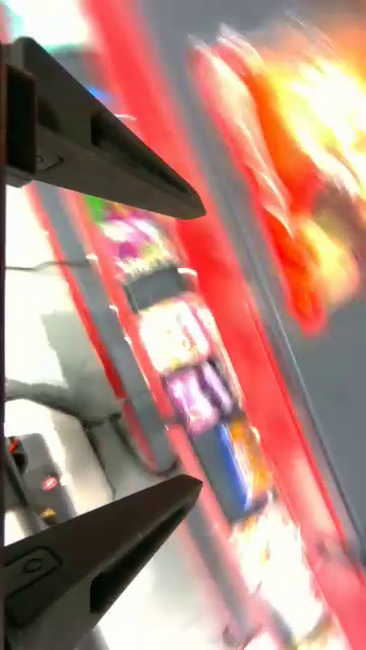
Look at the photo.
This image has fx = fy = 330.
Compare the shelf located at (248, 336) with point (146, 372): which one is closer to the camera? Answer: It looks like the shelf located at (248, 336) is nearer.
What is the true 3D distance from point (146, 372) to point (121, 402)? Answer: About 16.7 inches.
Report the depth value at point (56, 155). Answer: Approximately 3.0 inches.
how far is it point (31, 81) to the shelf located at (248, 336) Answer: The distance is about 7.1 inches.
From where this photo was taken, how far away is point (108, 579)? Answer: Estimated at 3.5 inches.
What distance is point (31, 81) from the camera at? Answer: 2.5 inches from the camera.
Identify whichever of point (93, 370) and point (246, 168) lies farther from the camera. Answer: Probably point (93, 370).
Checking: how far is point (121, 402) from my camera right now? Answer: Close to 39.8 inches.
